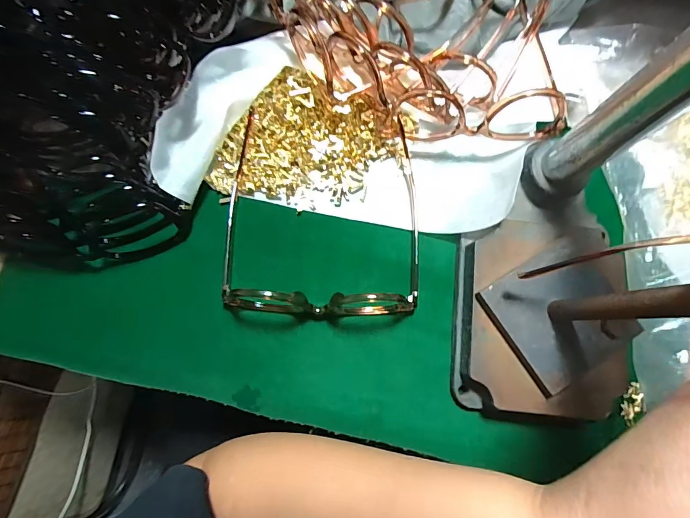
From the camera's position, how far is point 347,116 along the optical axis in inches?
12.05

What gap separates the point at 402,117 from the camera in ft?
1.030

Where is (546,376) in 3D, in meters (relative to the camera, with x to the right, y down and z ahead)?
(0.130, 0.076, 0.246)

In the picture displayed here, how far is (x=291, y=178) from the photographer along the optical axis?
1.001 feet

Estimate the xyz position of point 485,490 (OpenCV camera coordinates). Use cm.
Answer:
(5.2, 8.5, 14.1)

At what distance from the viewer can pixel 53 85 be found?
10.00 inches

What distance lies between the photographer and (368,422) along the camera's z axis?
27.8 cm

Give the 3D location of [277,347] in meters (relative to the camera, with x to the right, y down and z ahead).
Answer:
(-0.051, 0.067, 0.295)

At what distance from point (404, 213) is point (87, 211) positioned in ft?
0.766

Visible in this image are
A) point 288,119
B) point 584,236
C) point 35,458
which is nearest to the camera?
point 584,236

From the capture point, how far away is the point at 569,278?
0.257 meters

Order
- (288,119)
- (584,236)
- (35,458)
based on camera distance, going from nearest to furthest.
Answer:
1. (584,236)
2. (288,119)
3. (35,458)

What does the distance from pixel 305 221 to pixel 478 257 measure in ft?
0.442

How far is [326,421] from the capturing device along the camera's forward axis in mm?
275

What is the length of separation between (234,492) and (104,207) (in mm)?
221

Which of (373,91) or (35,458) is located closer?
(373,91)

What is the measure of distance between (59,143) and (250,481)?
0.291 meters

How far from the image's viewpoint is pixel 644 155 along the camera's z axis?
1.029ft

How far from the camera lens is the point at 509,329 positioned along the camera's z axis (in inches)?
9.94

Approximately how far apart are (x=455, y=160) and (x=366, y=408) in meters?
0.207

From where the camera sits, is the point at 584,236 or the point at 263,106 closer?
the point at 584,236

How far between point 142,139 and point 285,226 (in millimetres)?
119
